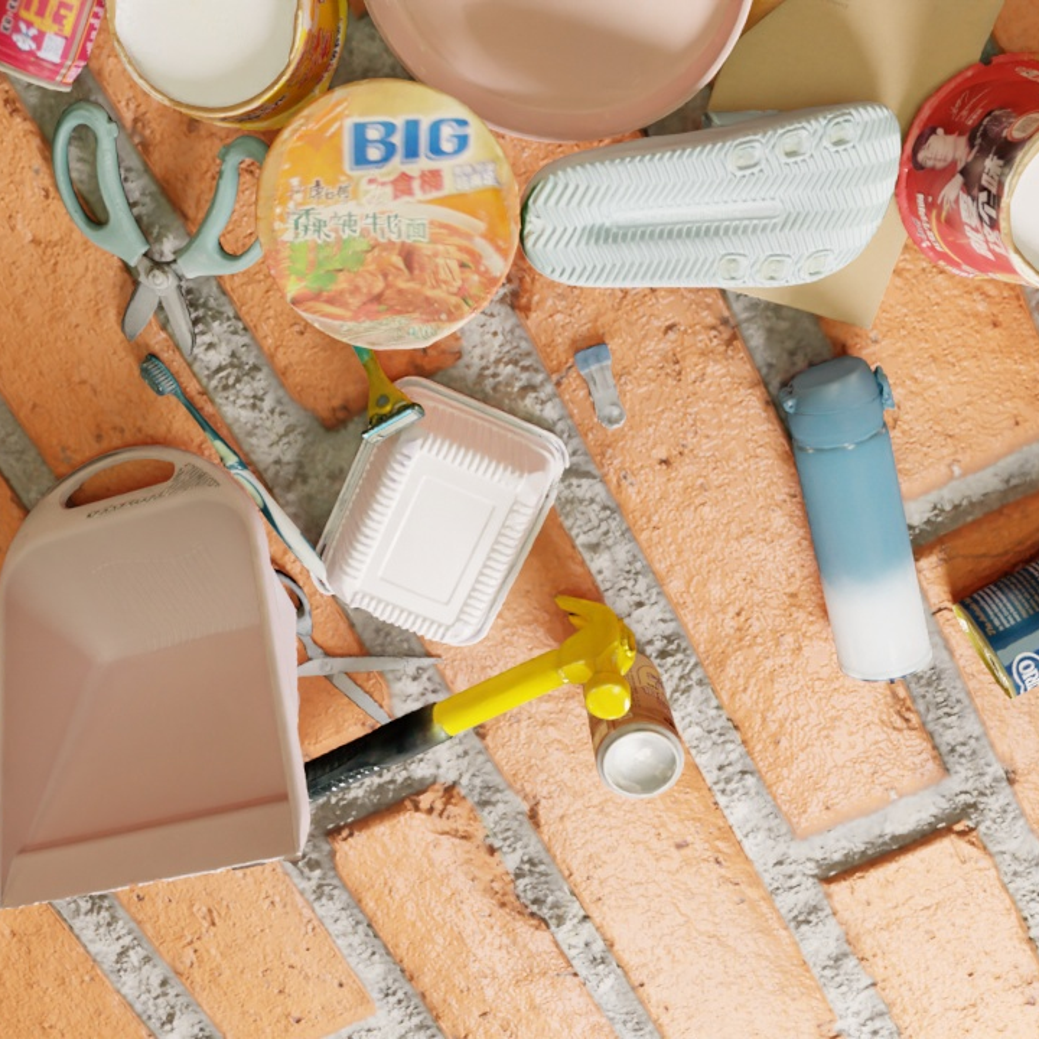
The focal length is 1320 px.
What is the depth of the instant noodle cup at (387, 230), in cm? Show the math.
Edge pixels: (383, 77), (383, 350)
Physical size across the line of sight ≈ 16.4 cm
Size in pixels = 350 − 77 = 273 px
Distance from the camera = focal length × physical size ÷ size in pixels = 1320 × 16.4 ÷ 273 = 79.3 cm
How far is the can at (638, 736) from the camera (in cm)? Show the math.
Edge pixels: (633, 664), (673, 785)
Physical size across the line of sight ≈ 8.8 cm
Size in pixels = √((673 − 633)² + (785 − 664)²) = 127 px
Distance from the camera = focal length × physical size ÷ size in pixels = 1320 × 8.8 ÷ 127 = 91.5 cm
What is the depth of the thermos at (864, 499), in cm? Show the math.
Edge pixels: (827, 360), (904, 677)
Physical size across the line of sight ≈ 21.8 cm
Size in pixels = √((904 − 827)² + (677 − 360)²) = 326 px
Distance from the camera = focal length × physical size ÷ size in pixels = 1320 × 21.8 ÷ 326 = 88.3 cm
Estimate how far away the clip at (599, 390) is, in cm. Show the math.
Edge pixels: (588, 346), (615, 428)
Physical size across the line of sight ≈ 5.7 cm
Size in pixels = √((615 − 588)² + (428 − 346)²) = 86 px
Distance from the camera = focal length × physical size ÷ size in pixels = 1320 × 5.7 ÷ 86 = 87.5 cm
